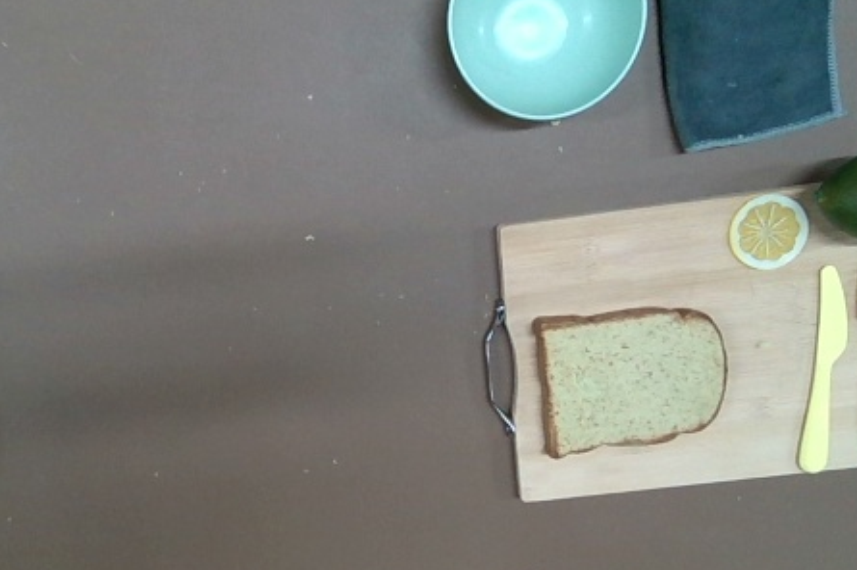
Input: Which way does the cutting board at column 653, row 257 have to go in the picture to reach the slice? Up or down?
1) up
2) down
Output: 2) down
Input: From what you can see, is the slice narrow enough to fit between fingers opened to 20 centimeters?
1) No
2) Yes
Output: 2) Yes
Input: Which horizontal direction must the cutting board at column 653, row 257 itself travel to be centred in the picture?
1) right
2) left
Output: 2) left
Input: Tell me which way the slice should move sideways to be centred in the frame.
1) left
2) right
Output: 1) left
